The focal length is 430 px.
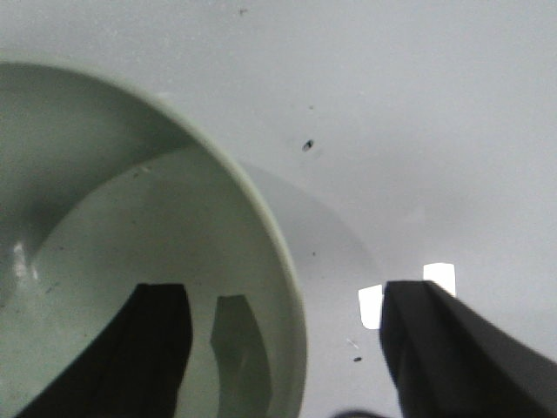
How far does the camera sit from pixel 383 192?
155 millimetres

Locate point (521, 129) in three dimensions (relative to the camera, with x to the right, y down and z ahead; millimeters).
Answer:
(84, -24, 148)

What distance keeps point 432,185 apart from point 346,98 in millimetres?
43

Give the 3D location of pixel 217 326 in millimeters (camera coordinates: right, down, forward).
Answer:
(-22, 48, 161)

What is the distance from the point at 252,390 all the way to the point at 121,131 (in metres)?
0.107

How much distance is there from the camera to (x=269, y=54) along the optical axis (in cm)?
15.2

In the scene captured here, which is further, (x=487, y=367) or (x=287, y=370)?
(x=287, y=370)

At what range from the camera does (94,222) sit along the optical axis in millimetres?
160

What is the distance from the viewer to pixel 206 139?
15.4 cm

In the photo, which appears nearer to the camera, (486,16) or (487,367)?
(487,367)

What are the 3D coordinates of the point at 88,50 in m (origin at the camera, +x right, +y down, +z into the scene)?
(-0.068, -0.054, 0.156)

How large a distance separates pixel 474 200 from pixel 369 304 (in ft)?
0.174

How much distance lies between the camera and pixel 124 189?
0.514 feet

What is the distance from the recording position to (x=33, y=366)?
16.7cm

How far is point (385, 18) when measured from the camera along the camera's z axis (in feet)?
0.482

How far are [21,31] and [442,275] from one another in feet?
0.583

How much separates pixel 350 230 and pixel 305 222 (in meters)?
0.017

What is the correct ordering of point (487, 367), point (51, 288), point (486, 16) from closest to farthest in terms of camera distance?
point (487, 367) → point (486, 16) → point (51, 288)

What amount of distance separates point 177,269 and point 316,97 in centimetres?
8.1

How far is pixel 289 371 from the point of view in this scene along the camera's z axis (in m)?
0.163

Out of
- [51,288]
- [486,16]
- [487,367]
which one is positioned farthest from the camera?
[51,288]

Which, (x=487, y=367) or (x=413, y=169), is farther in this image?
(x=413, y=169)

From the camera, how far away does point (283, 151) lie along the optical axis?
6.14 inches
